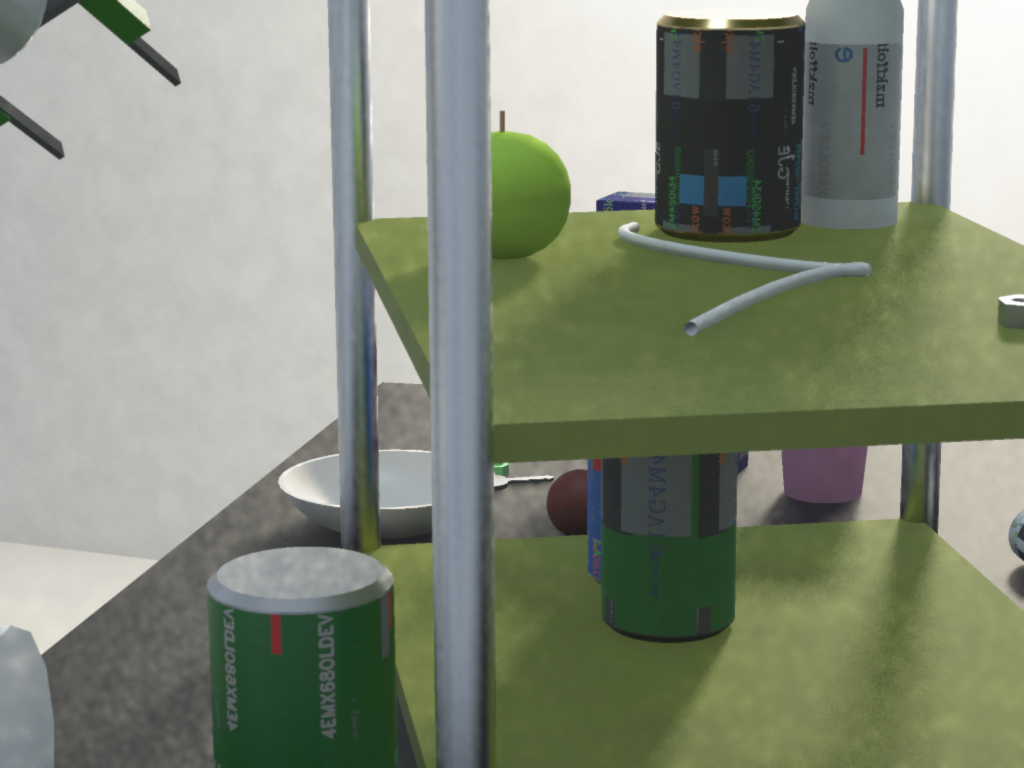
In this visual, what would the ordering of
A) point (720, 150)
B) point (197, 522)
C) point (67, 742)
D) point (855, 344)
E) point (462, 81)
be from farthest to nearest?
point (197, 522) > point (720, 150) > point (67, 742) > point (855, 344) > point (462, 81)

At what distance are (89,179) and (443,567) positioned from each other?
3239 mm

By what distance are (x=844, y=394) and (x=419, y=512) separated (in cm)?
48.9

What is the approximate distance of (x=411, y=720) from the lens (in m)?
1.023

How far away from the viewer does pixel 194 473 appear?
13.101ft

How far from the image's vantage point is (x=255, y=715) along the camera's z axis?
0.895 meters

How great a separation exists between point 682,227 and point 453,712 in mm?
403

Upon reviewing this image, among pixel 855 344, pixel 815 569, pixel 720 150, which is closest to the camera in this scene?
pixel 855 344

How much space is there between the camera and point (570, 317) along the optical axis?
0.974m

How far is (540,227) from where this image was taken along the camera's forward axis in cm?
108.1

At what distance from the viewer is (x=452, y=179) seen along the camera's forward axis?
76.8 centimetres

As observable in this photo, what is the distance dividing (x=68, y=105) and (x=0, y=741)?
3.287 m

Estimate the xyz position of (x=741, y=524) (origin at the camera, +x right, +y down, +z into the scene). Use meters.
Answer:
(0.134, 0.082, 1.349)

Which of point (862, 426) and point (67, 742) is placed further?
point (67, 742)

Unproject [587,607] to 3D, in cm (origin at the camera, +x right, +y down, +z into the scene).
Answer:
(3.8, 11.3, 116.5)

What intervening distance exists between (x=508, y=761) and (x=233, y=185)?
294.5 centimetres

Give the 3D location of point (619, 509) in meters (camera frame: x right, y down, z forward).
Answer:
(0.051, 0.060, 1.105)

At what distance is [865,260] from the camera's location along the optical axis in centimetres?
109.7

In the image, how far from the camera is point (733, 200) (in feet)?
3.730

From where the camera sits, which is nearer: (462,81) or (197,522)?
(462,81)

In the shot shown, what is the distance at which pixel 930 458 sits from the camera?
1.293 metres

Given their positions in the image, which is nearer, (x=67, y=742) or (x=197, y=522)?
(x=67, y=742)

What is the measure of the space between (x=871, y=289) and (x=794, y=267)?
1.90 inches
